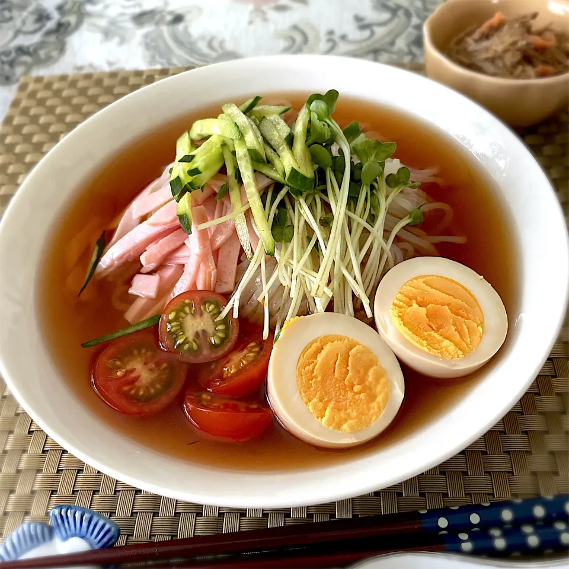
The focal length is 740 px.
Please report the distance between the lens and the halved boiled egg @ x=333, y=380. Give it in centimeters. approx. 24.0 cm
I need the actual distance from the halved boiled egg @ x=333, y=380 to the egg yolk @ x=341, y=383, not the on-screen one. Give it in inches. approx. 0.1 in
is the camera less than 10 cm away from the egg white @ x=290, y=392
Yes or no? no
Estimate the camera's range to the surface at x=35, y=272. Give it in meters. approx. 0.279 m
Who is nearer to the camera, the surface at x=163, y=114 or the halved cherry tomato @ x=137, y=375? the halved cherry tomato @ x=137, y=375
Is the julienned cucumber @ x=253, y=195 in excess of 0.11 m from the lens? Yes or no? yes
